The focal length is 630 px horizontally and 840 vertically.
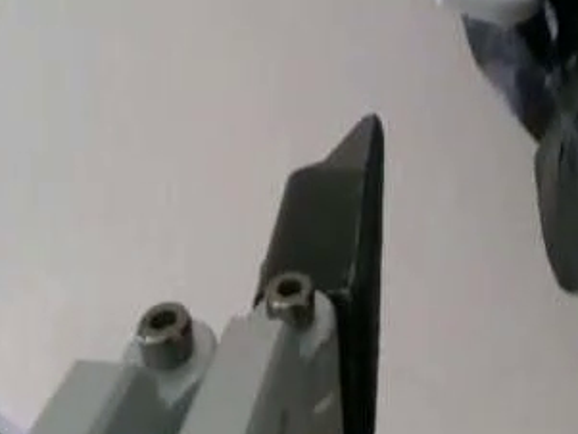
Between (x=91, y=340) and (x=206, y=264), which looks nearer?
(x=206, y=264)

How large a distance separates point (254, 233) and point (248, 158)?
0.118 feet

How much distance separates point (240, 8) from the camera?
0.233m

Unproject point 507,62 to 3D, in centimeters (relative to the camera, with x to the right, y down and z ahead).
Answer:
(5.2, -2.8, 14.2)

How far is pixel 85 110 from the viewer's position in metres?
0.319

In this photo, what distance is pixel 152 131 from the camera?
299 mm

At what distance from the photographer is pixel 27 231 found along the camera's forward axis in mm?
419

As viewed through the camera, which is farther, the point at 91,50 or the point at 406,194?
the point at 91,50

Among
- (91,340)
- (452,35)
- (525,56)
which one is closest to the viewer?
(525,56)

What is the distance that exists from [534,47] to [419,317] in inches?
5.94

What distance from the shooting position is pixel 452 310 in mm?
257

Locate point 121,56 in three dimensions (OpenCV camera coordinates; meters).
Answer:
(-0.071, -0.053, 0.283)

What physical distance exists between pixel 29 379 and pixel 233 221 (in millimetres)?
326

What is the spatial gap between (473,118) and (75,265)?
11.27 inches

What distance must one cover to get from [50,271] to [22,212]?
39mm

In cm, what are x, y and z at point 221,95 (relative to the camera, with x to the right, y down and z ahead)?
(-2.7, -3.8, 26.2)

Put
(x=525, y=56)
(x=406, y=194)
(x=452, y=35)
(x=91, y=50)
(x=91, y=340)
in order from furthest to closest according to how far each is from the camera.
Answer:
(x=91, y=340)
(x=91, y=50)
(x=406, y=194)
(x=452, y=35)
(x=525, y=56)

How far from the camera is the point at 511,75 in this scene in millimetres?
145

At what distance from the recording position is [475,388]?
0.276m

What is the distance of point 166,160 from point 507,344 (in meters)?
0.168

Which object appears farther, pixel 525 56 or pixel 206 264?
pixel 206 264

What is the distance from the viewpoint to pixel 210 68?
258 millimetres

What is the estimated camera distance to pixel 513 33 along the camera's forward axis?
0.135 metres
